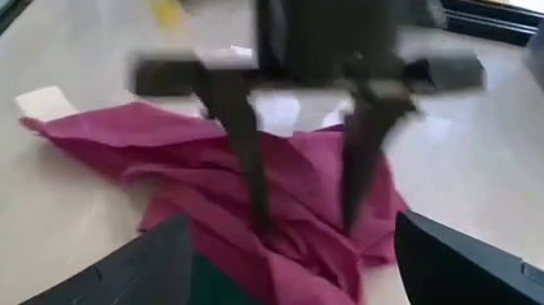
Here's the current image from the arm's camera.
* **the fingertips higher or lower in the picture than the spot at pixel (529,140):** Lower.
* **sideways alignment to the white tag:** 18.2 centimeters left.
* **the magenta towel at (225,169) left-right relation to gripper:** Left.
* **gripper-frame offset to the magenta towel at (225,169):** 3.3 centimeters left / 4.5 centimeters down / 15.2 centimeters forward.
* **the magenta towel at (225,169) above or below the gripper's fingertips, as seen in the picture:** Above.
